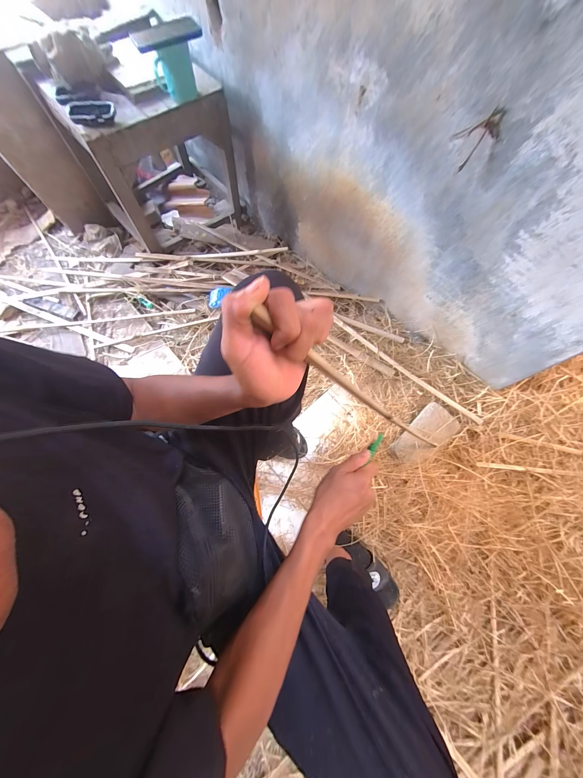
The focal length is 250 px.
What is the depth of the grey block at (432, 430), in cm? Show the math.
Edge pixels: (446, 410), (400, 461)
True size ≈ 20.6 cm
Apparent size = √((446 - 400)² + (461 - 410)²) = 69 px
Distance from the camera = focal length · true size / apparent size = 250 · 20.6 / 69 = 74.6 cm
